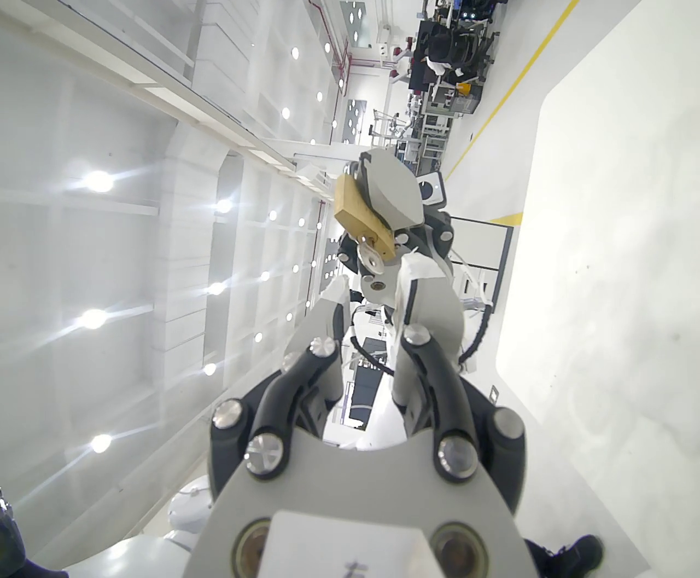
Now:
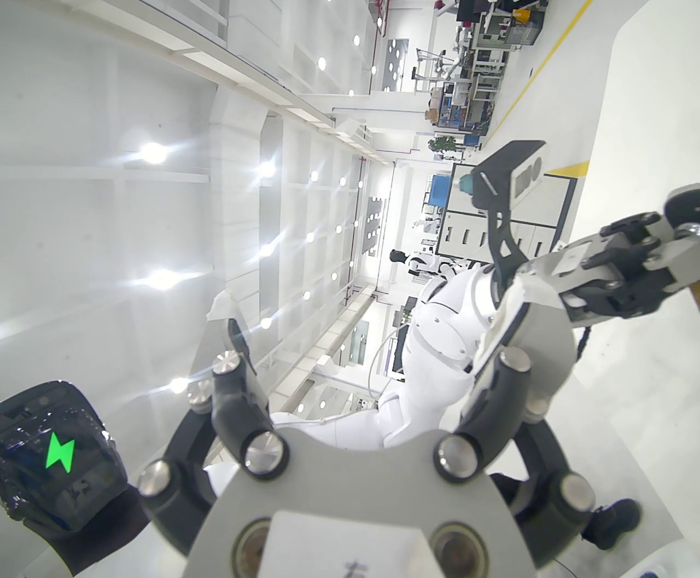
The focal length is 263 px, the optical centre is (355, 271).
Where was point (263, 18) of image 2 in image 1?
[230, 66]
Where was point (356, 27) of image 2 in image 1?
[319, 85]
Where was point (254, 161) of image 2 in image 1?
[209, 197]
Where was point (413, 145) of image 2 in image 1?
hidden
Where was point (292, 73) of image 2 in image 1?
[256, 118]
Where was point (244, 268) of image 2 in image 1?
[189, 307]
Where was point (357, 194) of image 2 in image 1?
[315, 235]
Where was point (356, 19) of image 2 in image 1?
[319, 78]
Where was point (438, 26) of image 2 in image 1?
[392, 92]
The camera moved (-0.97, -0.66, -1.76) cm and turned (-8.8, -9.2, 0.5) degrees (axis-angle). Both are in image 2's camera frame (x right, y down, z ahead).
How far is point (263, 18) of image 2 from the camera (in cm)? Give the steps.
In image 1: (230, 66)
Lens distortion: too large to triangulate
Estimated depth: about 301.4 cm
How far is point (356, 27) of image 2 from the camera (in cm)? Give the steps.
In image 1: (319, 85)
Lens distortion: too large to triangulate
Estimated depth: about 467.8 cm
